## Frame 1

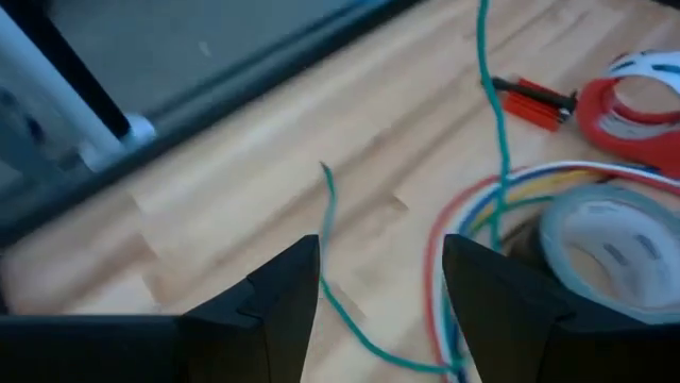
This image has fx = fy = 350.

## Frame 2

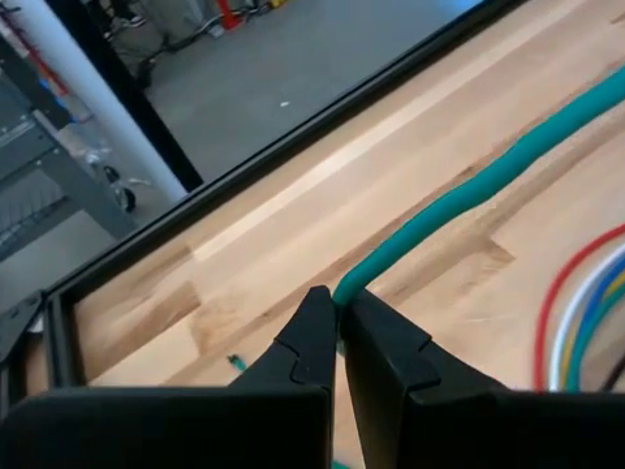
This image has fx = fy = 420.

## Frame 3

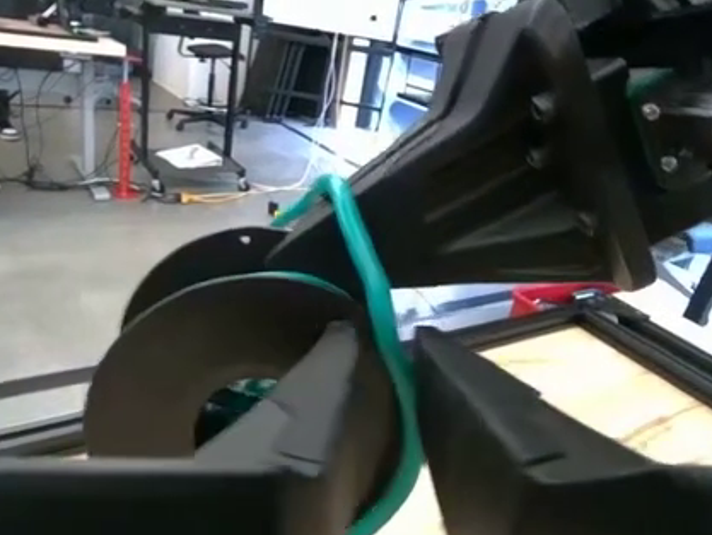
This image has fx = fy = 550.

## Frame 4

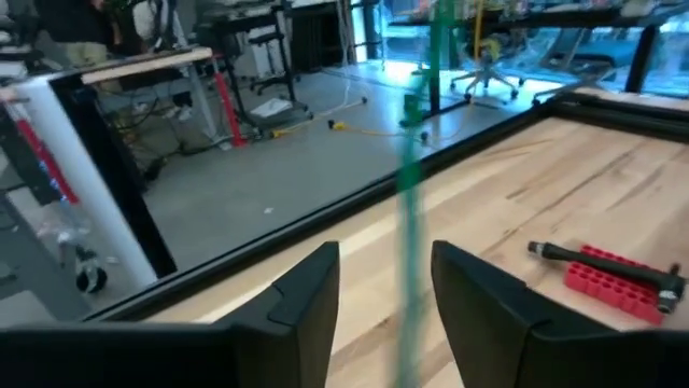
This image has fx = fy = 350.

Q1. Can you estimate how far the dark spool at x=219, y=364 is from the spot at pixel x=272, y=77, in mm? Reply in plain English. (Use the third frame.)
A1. The distance is about 4760 mm.

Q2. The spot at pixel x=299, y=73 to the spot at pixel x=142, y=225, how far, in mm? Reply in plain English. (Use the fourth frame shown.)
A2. ~3737 mm

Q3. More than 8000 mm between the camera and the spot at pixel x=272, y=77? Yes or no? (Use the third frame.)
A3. no

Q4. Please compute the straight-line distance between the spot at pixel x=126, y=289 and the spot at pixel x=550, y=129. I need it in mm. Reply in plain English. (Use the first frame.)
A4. Looks like 462 mm.

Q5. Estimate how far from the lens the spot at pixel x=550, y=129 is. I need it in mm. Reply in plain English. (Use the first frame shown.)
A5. That's 386 mm.

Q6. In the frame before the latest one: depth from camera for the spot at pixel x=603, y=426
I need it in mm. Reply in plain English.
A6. 504 mm or so.

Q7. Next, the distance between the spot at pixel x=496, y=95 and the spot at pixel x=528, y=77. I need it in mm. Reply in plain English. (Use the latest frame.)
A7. Roughly 296 mm.

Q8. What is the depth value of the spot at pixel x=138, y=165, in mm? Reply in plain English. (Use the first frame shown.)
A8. Estimated at 370 mm.

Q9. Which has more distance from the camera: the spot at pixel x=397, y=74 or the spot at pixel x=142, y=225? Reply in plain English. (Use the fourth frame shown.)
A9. Probably the spot at pixel x=397, y=74.

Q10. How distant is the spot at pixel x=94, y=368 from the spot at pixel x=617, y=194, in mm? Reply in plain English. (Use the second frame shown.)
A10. Roughly 427 mm in a straight line.

